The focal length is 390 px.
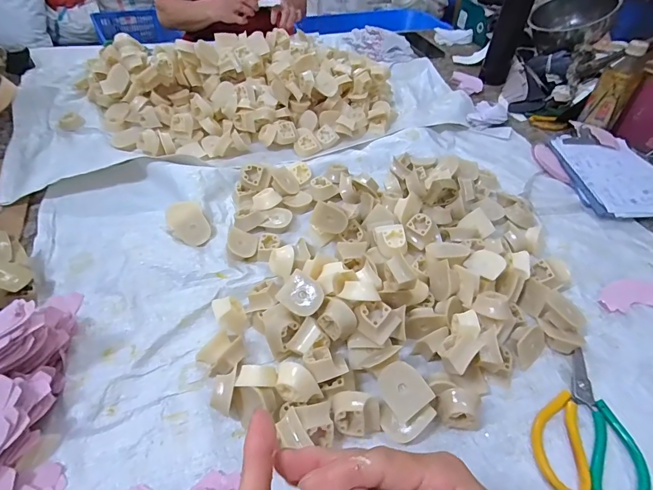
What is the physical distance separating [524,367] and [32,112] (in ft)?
3.004

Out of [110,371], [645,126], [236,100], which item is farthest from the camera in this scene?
[645,126]

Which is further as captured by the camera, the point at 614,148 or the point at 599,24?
the point at 599,24

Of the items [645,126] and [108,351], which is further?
[645,126]

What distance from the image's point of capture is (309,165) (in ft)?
2.176

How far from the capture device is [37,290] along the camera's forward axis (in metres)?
0.478

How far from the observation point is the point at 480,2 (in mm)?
1120

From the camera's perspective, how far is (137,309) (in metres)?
0.464

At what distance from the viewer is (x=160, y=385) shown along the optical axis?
420mm

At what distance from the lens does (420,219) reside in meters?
0.551

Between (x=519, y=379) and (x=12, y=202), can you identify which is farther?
(x=12, y=202)

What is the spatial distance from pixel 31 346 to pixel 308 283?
27.1 cm

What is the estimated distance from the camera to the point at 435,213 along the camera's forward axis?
0.581m

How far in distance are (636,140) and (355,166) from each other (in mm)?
593

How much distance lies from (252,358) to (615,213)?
598 mm

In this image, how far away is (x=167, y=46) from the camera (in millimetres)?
717

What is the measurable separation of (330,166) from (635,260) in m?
0.475

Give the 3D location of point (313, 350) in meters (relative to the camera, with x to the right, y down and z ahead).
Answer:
(-0.014, 0.114, 0.420)

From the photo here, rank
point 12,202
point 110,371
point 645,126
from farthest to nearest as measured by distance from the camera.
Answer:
point 645,126 > point 12,202 > point 110,371

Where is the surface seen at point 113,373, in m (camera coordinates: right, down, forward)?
(-0.229, 0.137, 0.417)

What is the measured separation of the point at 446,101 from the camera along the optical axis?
2.851 feet

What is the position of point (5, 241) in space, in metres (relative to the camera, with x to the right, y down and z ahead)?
(-0.393, -0.004, 0.476)

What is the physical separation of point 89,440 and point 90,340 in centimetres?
10.5
